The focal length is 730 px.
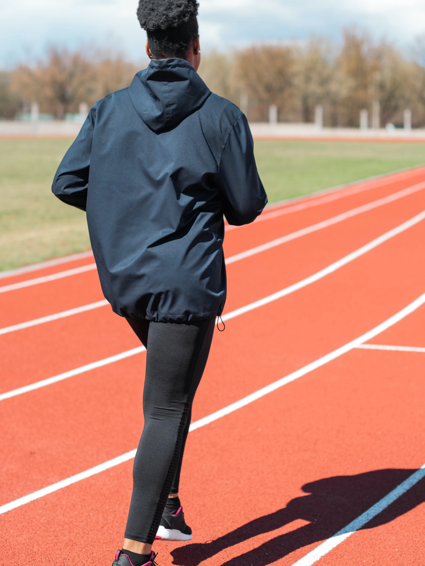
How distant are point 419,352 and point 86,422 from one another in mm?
3130

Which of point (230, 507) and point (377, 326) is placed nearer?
point (230, 507)

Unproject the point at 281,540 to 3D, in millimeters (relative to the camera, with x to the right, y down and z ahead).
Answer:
(305, 1140, 3236)

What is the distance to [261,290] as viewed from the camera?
8661mm

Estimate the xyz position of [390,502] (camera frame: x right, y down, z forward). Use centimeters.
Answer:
(88, 109, 362)

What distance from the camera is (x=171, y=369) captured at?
2479mm

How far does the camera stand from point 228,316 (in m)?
7.55

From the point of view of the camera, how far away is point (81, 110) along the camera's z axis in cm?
7911

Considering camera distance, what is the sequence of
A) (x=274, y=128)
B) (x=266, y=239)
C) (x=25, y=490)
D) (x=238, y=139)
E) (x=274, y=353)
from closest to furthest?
(x=238, y=139) < (x=25, y=490) < (x=274, y=353) < (x=266, y=239) < (x=274, y=128)

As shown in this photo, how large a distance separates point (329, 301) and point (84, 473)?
191 inches

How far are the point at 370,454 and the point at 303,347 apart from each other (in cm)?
229

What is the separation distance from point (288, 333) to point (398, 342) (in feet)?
3.30

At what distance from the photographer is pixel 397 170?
26.1m

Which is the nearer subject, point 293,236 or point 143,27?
point 143,27

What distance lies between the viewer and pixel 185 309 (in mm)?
2392

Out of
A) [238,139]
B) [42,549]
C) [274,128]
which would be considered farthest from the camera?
[274,128]

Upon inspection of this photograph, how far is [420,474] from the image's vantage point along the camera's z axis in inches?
156

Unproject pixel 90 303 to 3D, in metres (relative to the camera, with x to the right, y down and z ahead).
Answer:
(-1.33, 0.22, 8.03)

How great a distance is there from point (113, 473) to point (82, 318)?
366cm

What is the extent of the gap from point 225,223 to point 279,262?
4519 mm

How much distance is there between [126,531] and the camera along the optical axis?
2.58m

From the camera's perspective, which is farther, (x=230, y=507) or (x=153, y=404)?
(x=230, y=507)

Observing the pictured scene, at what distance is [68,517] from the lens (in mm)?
3422
